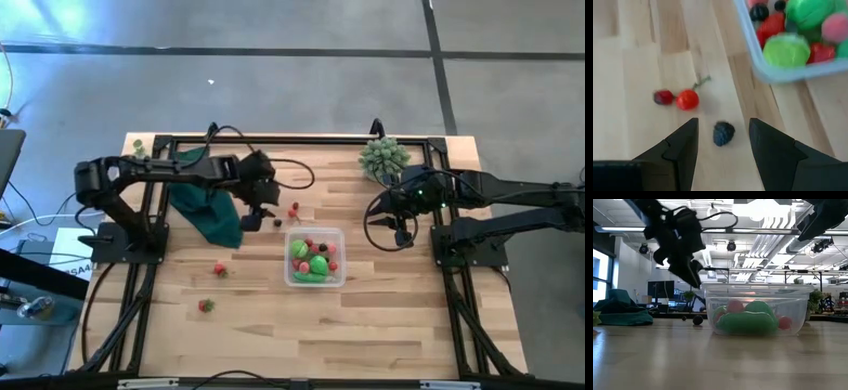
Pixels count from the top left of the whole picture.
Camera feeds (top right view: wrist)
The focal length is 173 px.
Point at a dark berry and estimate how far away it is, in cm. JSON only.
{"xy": [723, 133], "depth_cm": 17.5}
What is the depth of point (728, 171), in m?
0.192
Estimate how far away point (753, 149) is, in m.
0.098
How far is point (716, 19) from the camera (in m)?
0.236
